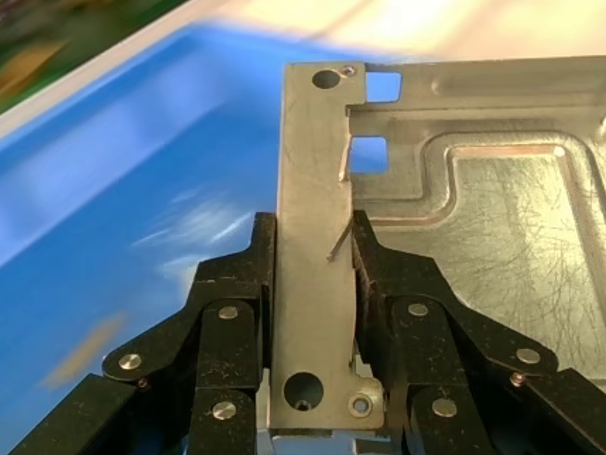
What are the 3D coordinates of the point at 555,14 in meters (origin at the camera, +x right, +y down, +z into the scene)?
(0.214, -0.181, 0.529)

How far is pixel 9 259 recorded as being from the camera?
1.395 ft

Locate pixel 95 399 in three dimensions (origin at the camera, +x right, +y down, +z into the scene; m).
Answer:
(-0.033, 0.028, 0.097)

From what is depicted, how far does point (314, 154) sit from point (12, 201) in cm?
31.9

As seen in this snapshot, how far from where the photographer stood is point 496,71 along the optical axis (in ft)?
0.646

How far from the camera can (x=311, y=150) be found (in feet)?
0.578

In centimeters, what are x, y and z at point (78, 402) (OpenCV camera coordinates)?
(-3.6, 2.8, 9.6)

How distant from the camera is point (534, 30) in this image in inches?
20.50

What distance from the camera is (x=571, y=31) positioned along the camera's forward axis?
508mm

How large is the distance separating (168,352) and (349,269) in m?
0.059

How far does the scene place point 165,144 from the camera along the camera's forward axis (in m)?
0.496

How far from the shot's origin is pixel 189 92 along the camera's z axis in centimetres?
50.4

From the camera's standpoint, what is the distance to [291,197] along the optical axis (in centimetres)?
16.8

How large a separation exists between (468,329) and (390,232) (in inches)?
2.84

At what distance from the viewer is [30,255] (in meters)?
0.425
